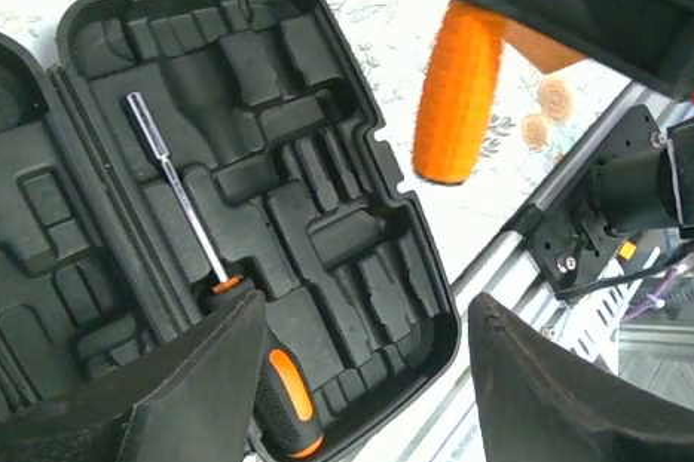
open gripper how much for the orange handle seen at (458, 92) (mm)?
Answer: Approx. 24 mm
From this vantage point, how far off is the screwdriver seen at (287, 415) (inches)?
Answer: Approx. 11.2 in
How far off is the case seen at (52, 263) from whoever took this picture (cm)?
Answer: Approx. 25.1 cm
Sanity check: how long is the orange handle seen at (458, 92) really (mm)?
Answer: Approx. 59 mm
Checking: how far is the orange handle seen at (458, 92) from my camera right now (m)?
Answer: Approx. 0.195 m
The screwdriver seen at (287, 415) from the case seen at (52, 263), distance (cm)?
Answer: Approx. 12.9 cm
